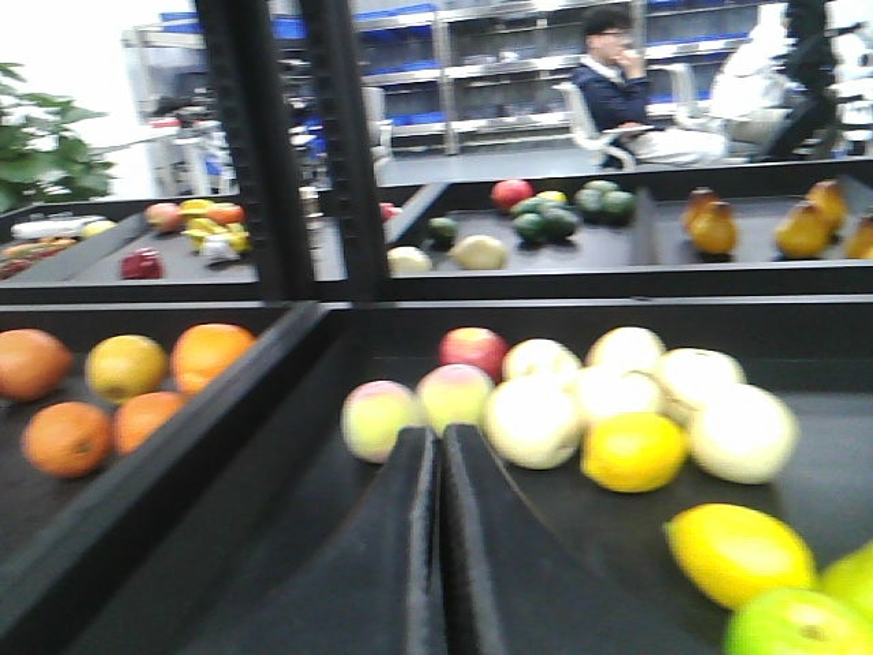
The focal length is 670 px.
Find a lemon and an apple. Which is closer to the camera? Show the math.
Lemon: at (734, 551), depth ≈ 43.0 cm
Apple: at (478, 347), depth ≈ 73.8 cm
Depths: 43.0 < 73.8
Answer: lemon
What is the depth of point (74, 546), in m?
0.47
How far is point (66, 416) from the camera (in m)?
0.66
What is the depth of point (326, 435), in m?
0.71
